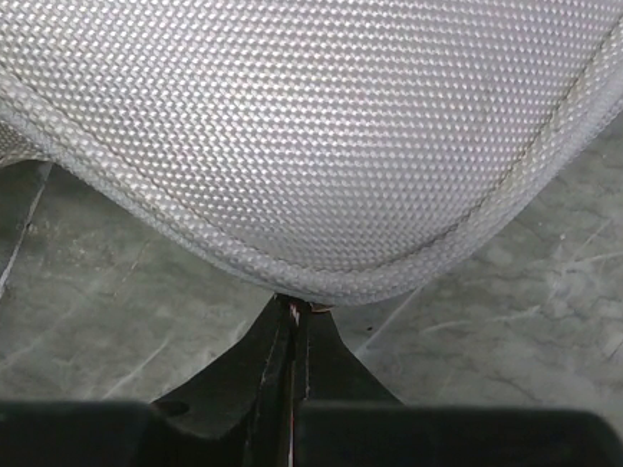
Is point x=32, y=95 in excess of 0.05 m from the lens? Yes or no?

Yes

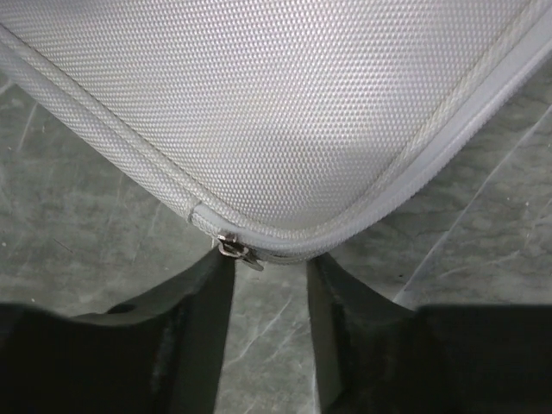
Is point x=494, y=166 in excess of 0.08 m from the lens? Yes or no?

Yes

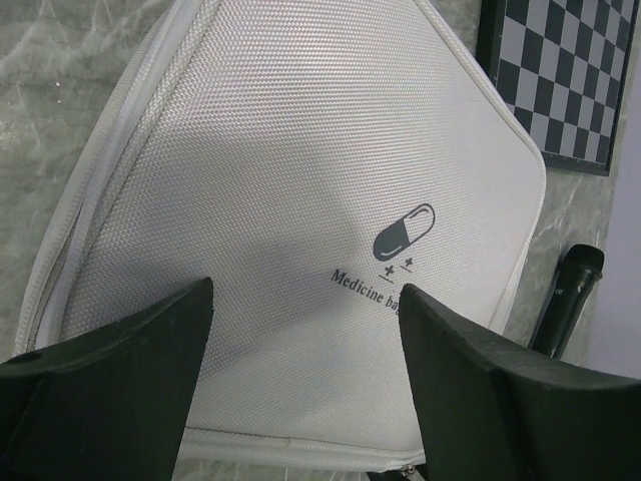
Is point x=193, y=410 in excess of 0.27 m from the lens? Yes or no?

No

